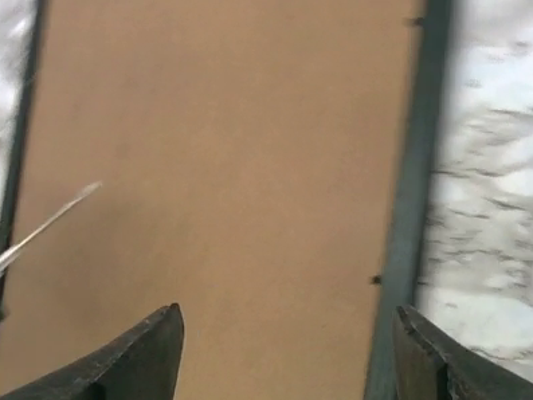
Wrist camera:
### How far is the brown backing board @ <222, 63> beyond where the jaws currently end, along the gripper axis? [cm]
20.9 centimetres

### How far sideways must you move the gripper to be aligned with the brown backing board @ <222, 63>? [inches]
Left by 1.8 inches

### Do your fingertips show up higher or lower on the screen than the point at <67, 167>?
Lower

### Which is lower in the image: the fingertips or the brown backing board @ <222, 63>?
The fingertips

